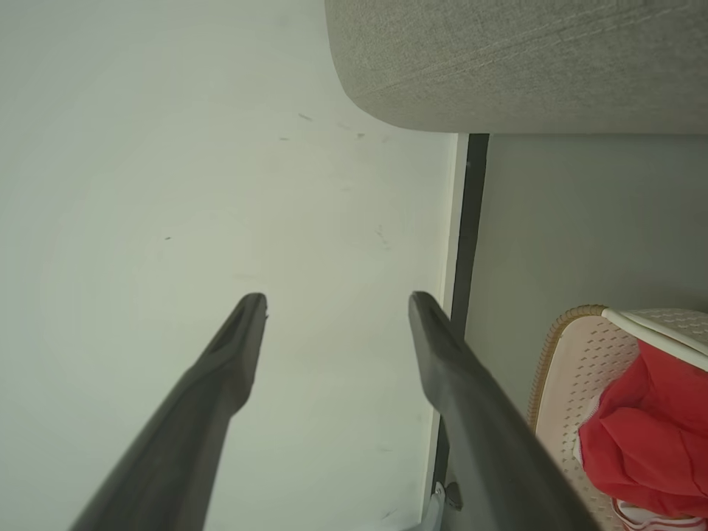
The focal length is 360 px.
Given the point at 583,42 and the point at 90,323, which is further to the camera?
the point at 90,323

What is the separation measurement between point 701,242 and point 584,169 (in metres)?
0.18

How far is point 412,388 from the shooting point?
87.5 cm

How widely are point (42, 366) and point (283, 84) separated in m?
0.67

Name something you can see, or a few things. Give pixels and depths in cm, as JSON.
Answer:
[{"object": "basket", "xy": [571, 368], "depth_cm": 42.5}]

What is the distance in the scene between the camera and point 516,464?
0.190 ft

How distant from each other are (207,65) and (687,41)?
1.904 feet

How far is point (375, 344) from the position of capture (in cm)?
80.0

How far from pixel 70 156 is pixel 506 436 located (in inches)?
27.13

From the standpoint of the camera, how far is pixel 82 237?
0.58 meters

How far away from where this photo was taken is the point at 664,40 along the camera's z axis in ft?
0.42

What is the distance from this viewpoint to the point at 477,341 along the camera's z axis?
0.79 metres

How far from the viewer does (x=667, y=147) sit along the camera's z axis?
0.39 m

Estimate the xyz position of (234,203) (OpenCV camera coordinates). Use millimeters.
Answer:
(-206, -106, 621)

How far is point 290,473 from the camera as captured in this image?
2.899 ft

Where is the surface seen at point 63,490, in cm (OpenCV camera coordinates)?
(-65.6, 50.6, 72.6)

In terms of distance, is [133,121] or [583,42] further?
[133,121]

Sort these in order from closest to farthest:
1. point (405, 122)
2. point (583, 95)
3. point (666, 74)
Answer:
point (666, 74)
point (583, 95)
point (405, 122)
